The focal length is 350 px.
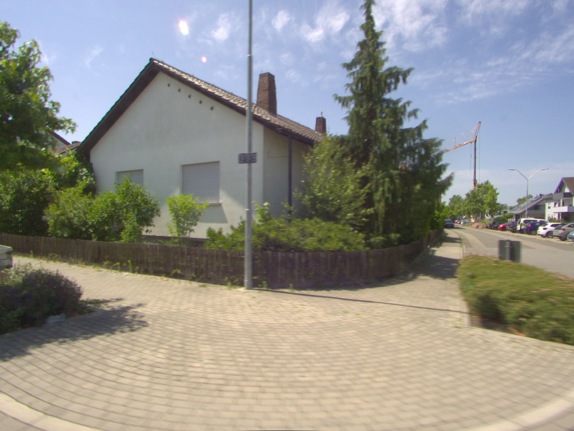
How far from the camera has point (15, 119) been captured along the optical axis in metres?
5.87

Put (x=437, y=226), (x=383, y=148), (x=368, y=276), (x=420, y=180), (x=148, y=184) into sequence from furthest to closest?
(x=437, y=226) > (x=148, y=184) > (x=420, y=180) > (x=383, y=148) > (x=368, y=276)

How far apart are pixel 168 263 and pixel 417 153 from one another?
8272 mm

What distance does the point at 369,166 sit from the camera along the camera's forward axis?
9.36 meters

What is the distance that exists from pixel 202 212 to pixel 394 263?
648cm

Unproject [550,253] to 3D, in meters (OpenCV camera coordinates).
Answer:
(12.46, 1.73, 16.93)

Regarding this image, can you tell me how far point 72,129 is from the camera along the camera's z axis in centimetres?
642

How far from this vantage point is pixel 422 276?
9469mm

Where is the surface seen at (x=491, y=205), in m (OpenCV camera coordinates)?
(41.11, -1.99, 71.81)

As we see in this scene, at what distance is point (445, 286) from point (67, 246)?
11006 mm

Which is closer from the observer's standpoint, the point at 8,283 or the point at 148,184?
the point at 8,283

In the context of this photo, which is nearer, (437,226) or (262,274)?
(262,274)

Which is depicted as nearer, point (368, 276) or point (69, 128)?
point (69, 128)

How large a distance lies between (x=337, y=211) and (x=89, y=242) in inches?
290

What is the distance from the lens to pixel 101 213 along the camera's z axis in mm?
10898

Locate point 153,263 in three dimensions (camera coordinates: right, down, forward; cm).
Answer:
(-333, 114, 873)

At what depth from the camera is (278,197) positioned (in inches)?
444

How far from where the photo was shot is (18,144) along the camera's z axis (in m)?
5.44

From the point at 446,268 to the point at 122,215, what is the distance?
10449 mm

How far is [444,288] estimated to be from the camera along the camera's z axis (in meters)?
7.86

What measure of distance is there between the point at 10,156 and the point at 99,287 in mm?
3140

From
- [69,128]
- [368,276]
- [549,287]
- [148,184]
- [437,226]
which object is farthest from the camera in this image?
[437,226]

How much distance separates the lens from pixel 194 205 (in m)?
10.1
